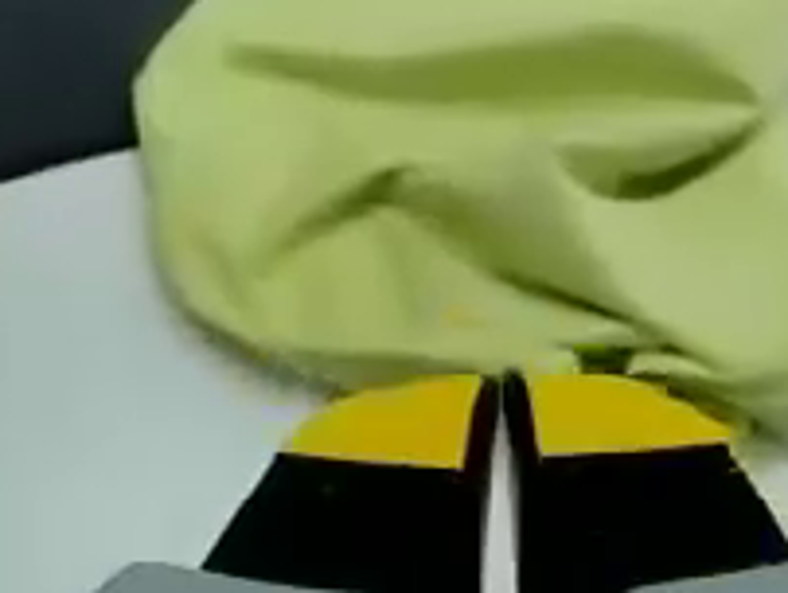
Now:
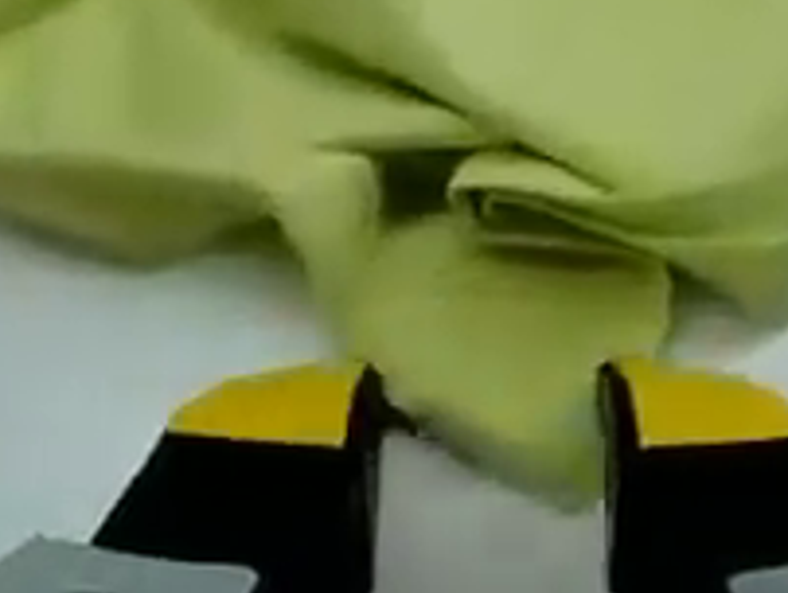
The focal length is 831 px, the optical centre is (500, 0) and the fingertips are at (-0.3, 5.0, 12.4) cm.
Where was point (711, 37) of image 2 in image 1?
[776, 276]
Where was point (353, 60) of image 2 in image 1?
[557, 289]
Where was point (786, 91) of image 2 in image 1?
out of view
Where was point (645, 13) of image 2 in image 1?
[735, 260]
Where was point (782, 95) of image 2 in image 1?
out of view
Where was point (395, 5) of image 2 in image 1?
[585, 255]
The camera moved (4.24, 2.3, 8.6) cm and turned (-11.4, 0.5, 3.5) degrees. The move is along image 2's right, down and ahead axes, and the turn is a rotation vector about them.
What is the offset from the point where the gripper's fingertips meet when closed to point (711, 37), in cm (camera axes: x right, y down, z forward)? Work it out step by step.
Match in image 1: (776, 276)
Lens distortion: too large to triangulate
Depth by eye ≈ 14.7 cm
Right of the camera = (x - centre x) · depth / focal length = (711 - 500) · 14.7 / 831 = 3.7 cm
Down from the camera = (y - centre y) · depth / focal length = (37 - 0) · 14.7 / 831 = 0.7 cm
Offset = (right, down, depth) - fingertips = (3.7, 0.7, 14.7) - (-0.3, 5.0, 12.4) = (4.0, -4.3, 2.3) cm
Would the fingertips close on that exact spot? no
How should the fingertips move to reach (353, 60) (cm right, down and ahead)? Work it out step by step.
Match in image 1: (557, 289)
Lens distortion: small
Without the rotation = (557, 289) rotated by (11.4, -0.5, -3.5) degrees = (559, 110)
Parallax in x = 559 - 353 = 206 px
Pixels from centre = 559 - 500 = 59 px
Depth = (focal length · move right - pixels from centre · move ahead) / parallax = (831 · 4.24 - 59 · 8.6) / 206 = (3523.44 - 507.4) / 206 = 3016.04 / 206 = 14.6 cm
Right of the camera = (x - centre x) · depth / focal length = (353 - 500) · 14.6 / 831 = -2.6 cm
Down from the camera = (y - centre y) · depth / focal length = (60 - 0) · 14.6 / 831 = 1.1 cm
Offset = (right, down, depth) - fingertips = (-2.6, 1.1, 14.6) - (-0.3, 5.0, 12.4) = (-2.3, -3.9, 2.2) cm
Would the fingertips close on that exact spot? no
